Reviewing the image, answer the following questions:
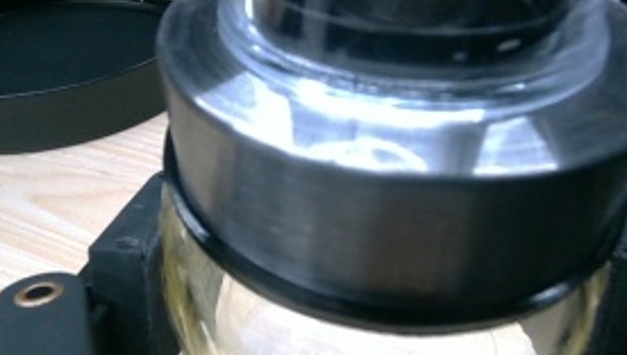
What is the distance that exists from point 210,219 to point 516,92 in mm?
38

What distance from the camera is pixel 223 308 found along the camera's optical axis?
0.221ft

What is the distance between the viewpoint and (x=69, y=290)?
0.223ft

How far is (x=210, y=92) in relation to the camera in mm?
53

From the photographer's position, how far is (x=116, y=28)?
1.439 ft

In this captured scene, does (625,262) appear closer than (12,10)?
Yes

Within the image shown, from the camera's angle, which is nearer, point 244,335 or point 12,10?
point 244,335

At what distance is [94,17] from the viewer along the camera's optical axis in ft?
1.488

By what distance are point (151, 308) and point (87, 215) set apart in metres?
0.216

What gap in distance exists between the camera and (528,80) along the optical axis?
5.4 cm

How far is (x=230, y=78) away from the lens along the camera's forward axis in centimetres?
5.4

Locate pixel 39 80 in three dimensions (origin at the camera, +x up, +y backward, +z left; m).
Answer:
(0.073, -0.368, 0.208)

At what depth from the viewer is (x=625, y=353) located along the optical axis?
3.03 inches

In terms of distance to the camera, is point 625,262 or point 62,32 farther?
point 62,32

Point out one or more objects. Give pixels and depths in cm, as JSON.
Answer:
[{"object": "metal collar", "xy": [396, 221], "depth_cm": 5.0}]

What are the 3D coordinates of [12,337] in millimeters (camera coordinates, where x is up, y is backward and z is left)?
(-19, -59, 36)

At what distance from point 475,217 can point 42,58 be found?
0.432 metres

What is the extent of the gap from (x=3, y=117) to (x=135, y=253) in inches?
10.55
